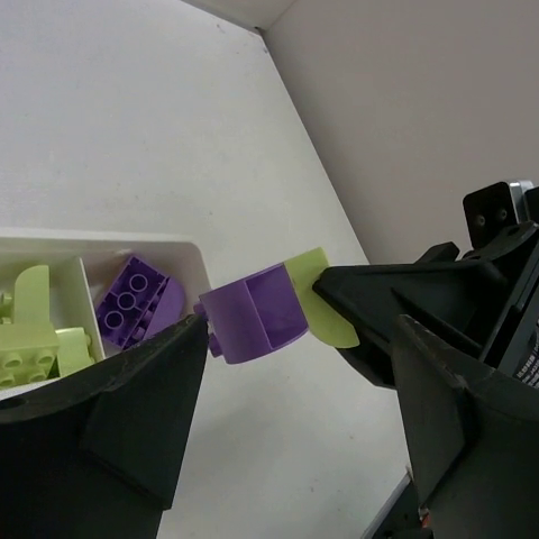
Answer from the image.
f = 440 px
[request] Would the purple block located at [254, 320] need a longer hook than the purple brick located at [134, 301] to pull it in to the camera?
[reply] no
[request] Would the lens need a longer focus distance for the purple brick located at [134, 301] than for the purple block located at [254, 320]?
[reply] yes
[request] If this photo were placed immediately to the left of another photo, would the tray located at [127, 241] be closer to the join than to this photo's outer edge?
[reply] no
